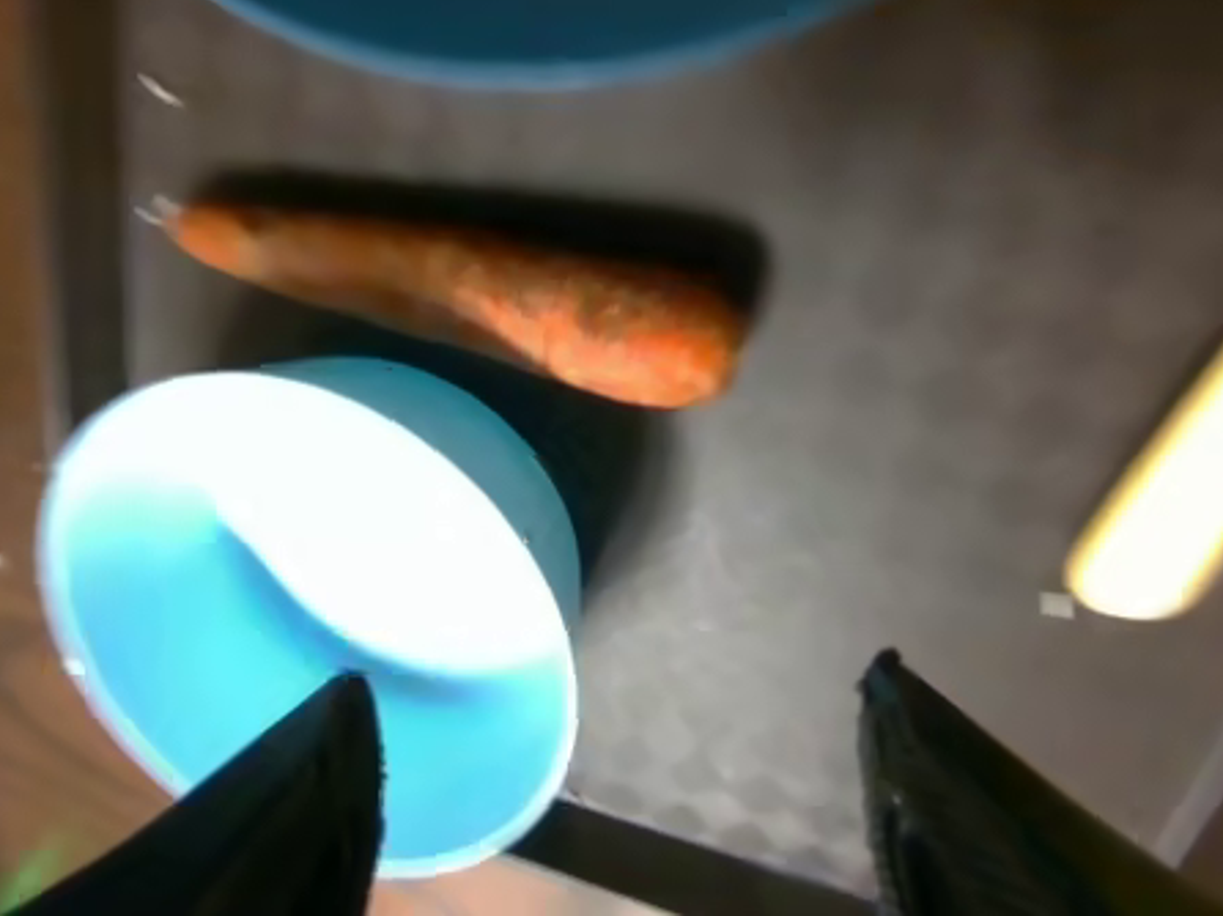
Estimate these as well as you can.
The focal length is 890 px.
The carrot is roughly 2cm across.
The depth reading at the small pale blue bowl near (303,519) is 22cm.
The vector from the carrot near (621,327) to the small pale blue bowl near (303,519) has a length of 11cm.
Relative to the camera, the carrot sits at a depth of 16cm.
